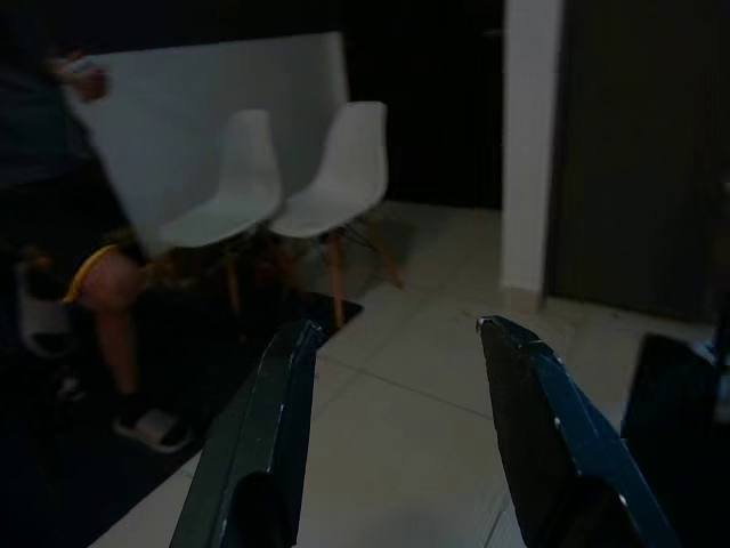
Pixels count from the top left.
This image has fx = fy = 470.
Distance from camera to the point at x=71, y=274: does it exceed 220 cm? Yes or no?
no
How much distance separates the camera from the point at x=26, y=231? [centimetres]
Maybe 91.5 cm.
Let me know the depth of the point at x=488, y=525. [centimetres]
About 94.3 cm from the camera.
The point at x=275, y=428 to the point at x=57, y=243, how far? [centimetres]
Best guess: 104.3 cm.
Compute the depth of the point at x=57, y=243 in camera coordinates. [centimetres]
Roughly 91.9 cm.
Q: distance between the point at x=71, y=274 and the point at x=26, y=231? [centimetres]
Best guess: 12.2 cm.
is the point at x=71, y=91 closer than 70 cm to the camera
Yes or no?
no
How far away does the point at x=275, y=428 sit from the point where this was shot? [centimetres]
Approximately 7.2 cm.
